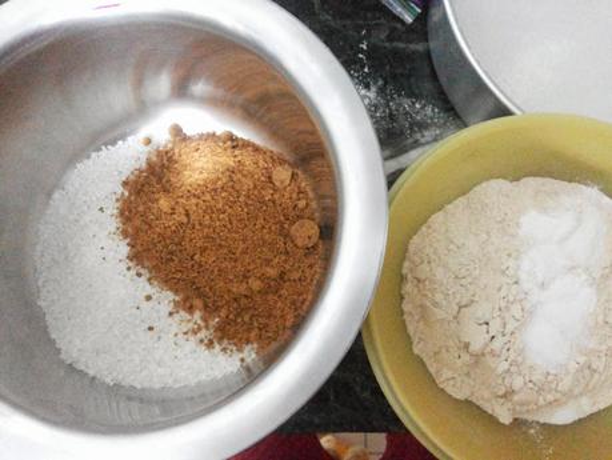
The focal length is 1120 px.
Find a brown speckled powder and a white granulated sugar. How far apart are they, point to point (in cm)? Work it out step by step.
Brown speckled powder: at (226, 236), depth: about 58.2 cm
White granulated sugar: at (111, 290), depth: about 59.5 cm
Difference in the image plane: about 6.8 cm
Depth difference = 59.5 - 58.2 = 1.3 cm
Total distance = sqrt(difference in the image plane^2 + depth difference^2) = sqrt(6.8^2 + 1.3^2) = 6.9 cm
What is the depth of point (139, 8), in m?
0.55
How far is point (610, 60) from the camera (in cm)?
62.5
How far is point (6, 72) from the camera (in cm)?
56.0
